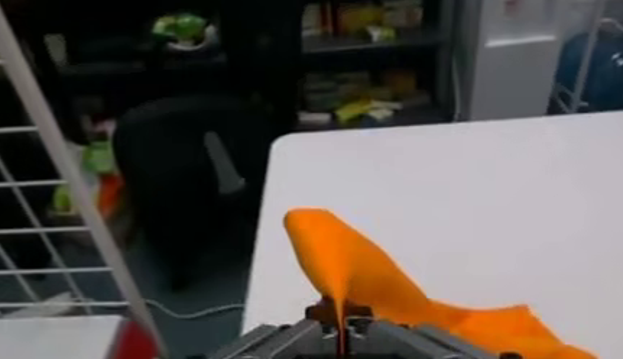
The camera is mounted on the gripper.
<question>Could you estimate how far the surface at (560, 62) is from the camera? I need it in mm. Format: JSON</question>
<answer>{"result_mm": 1800}</answer>
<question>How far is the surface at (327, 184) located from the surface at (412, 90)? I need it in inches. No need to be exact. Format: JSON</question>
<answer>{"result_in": 60}</answer>
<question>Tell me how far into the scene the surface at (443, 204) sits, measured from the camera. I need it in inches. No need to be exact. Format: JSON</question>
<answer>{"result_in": 20}</answer>
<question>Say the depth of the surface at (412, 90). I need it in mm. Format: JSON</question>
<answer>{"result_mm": 1998}</answer>
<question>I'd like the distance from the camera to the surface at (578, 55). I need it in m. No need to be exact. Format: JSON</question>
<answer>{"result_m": 1.74}</answer>
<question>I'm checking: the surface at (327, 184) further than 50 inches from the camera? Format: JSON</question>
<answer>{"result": false}</answer>
